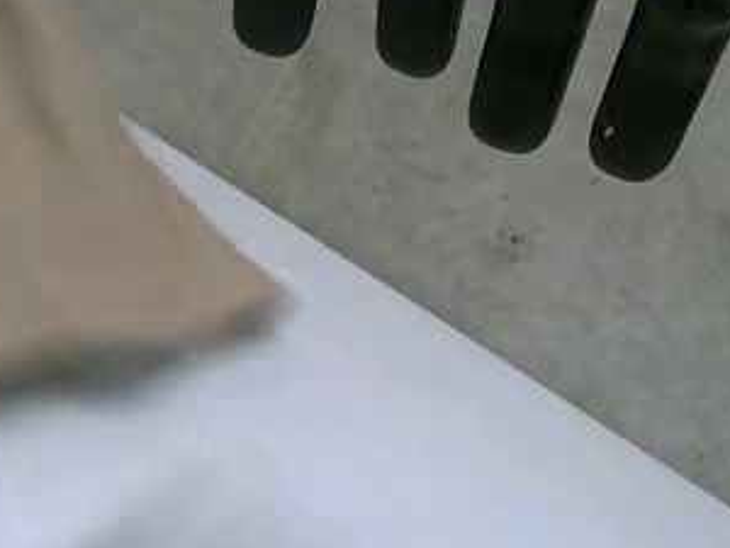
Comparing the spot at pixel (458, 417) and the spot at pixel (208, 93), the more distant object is the spot at pixel (208, 93).
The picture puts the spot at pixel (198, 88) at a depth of 0.74 metres.
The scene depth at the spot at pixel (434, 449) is 0.53 metres.
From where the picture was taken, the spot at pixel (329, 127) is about 0.71 metres away.
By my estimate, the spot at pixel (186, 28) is 0.73 metres from the camera.
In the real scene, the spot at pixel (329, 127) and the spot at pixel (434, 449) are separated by 0.28 metres, point to point.
